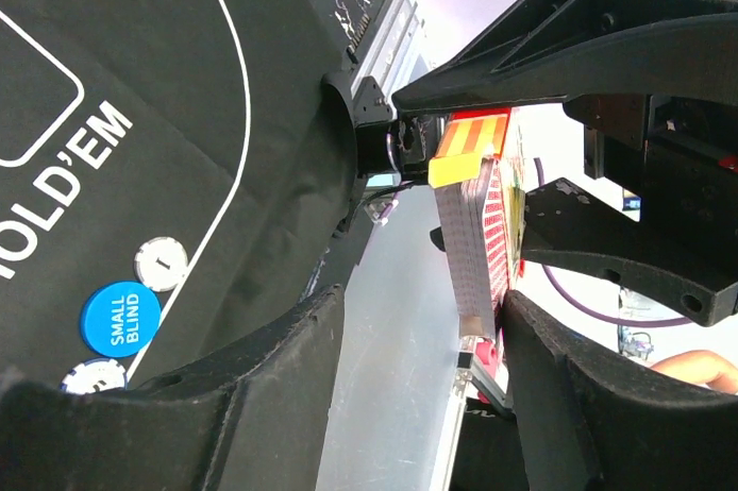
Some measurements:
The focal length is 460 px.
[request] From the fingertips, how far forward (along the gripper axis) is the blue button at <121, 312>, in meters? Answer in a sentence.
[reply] Only counting the approach direction, the blue button at <121, 312> is forward of the fingertip plane by 0.075 meters.
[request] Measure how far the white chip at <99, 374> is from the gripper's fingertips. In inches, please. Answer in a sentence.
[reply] The distance from the fingertips to the white chip at <99, 374> is 10.4 inches.
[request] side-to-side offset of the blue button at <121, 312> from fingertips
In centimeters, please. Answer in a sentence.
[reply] Lining my fingers up with the blue button at <121, 312> takes a sideways move of 20.2 centimeters to the left.
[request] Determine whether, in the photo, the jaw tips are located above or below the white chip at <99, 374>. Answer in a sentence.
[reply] The jaw tips appear above the white chip at <99, 374> in the photo.
